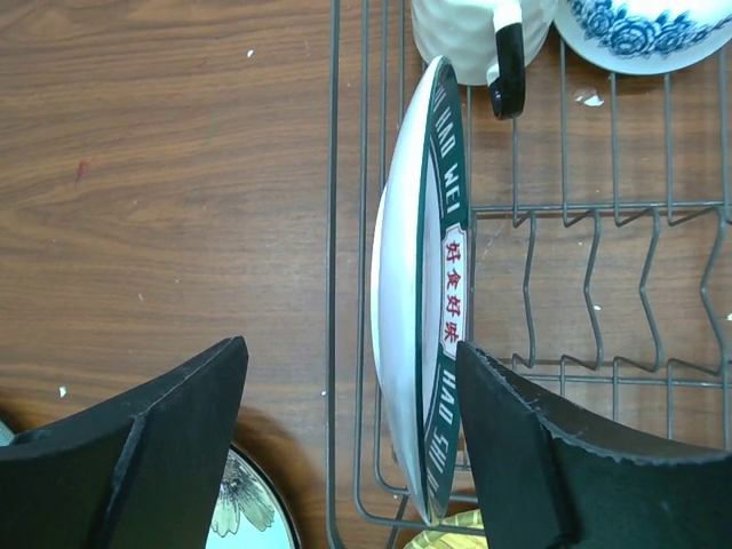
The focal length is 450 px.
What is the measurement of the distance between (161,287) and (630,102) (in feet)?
1.228

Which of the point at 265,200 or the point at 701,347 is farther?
the point at 265,200

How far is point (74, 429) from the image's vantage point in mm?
76

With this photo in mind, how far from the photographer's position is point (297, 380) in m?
0.335

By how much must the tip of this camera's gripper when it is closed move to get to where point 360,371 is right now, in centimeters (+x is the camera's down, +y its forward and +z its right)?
(4.3, 17.8, -0.1)

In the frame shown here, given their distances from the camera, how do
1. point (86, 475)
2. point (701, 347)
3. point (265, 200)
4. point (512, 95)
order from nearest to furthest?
point (86, 475) < point (512, 95) < point (701, 347) < point (265, 200)

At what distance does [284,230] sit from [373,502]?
8.32 inches

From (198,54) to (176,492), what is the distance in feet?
1.213

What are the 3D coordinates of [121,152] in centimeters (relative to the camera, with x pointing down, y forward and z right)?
(-10.6, 37.4, -21.3)

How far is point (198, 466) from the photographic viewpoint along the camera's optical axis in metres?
0.106

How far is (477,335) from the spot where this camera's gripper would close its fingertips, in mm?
183

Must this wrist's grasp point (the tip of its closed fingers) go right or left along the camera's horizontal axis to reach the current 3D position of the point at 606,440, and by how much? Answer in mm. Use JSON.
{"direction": "right", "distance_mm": 46}

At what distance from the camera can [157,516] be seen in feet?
0.280

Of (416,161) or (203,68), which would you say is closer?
(416,161)

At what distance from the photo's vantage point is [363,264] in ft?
1.079

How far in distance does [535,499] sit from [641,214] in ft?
0.901

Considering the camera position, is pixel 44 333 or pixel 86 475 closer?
pixel 86 475

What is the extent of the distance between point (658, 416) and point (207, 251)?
0.343 m

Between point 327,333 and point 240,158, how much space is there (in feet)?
0.508

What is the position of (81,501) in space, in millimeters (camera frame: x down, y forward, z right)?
(32, 63, -42)

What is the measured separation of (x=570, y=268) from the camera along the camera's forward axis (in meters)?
0.302

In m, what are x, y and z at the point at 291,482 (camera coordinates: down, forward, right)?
(0.153, 0.332, -0.062)

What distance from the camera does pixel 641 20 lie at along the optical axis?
0.795 ft

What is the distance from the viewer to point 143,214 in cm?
36.7

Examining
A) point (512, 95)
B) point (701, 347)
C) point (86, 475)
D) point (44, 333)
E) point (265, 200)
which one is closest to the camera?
point (86, 475)

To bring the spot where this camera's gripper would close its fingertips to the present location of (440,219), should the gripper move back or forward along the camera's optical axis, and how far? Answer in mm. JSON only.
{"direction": "forward", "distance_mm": 101}

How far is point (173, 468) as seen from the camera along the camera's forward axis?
9.2 centimetres
